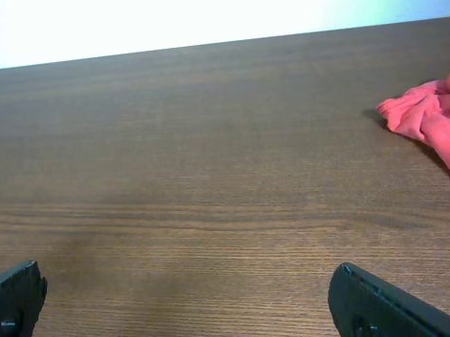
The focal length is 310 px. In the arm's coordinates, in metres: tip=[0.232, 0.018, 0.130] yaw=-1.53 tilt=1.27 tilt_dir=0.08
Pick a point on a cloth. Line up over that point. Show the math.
Cloth: pixel (442, 113)
Where the gripper would land: below the image
Offset right in the image ≈ 0.247 m
Offset up in the image ≈ 0.224 m
Image right, in the arm's axes = (cos(yaw), sin(yaw)) = (cos(-1.53), sin(-1.53)) = (0.041, -0.999)
Image up, in the arm's axes = (-sin(yaw), cos(yaw)) = (0.999, 0.041)
Move = offset right × image right + offset up × image up = 0.247 × (0.041, -0.999) + 0.224 × (0.999, 0.041) = (0.234, -0.238) m
Goal = tip + move = (0.232, 0.018) + (0.234, -0.238) = (0.466, -0.220) m
Distance to move = √(0.234² + (-0.238)²) = 0.334 m
Lined up to begin with (within 0.02 m)? 0.334 ≥ 0.02, so no
